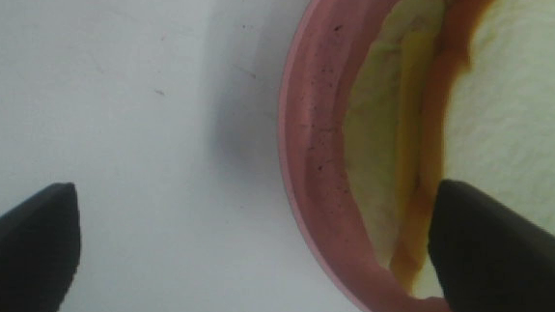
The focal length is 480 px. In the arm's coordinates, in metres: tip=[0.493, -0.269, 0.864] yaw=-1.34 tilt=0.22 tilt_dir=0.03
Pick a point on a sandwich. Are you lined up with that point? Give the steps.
Sandwich: pixel (516, 90)
Where the gripper would land: (239, 121)
Gap right in the picture ≈ 0.104 m
Gap up in the picture ≈ 0.023 m
Picture right, in the arm's axes = (cos(yaw), sin(yaw)) = (cos(-1.34), sin(-1.34)) = (0.229, -0.973)
Picture up, in the arm's axes = (-sin(yaw), cos(yaw)) = (0.973, 0.229)
Move = gap right × picture right + gap up × picture up = 0.104 × (0.229, -0.973) + 0.023 × (0.973, 0.229) = (0.046, -0.096) m
Goal = tip + move = (0.493, -0.269) + (0.046, -0.096) = (0.539, -0.365) m
Length of the move = √(0.046² + (-0.096)²) = 0.106 m
Lined up (within 0.02 m)? 0.106 ≥ 0.02, so no
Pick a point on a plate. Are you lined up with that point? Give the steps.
Plate: pixel (307, 129)
Where the gripper would land: (239, 121)
Gap right in the picture ≈ 0.031 m
Gap up in the picture ≈ -0.002 m
Picture right, in the arm's axes = (cos(yaw), sin(yaw)) = (cos(-1.34), sin(-1.34)) = (0.229, -0.973)
Picture up, in the arm's axes = (-sin(yaw), cos(yaw)) = (0.973, 0.229)
Move = gap right × picture right + gap up × picture up = 0.031 × (0.229, -0.973) + (-0.002) × (0.973, 0.229) = (0.005, -0.031) m
Goal = tip + move = (0.493, -0.269) + (0.005, -0.031) = (0.498, -0.300) m
Length of the move = √(0.005² + (-0.031)²) = 0.031 m
Lined up (within 0.02 m)? 0.031 ≥ 0.02, so no
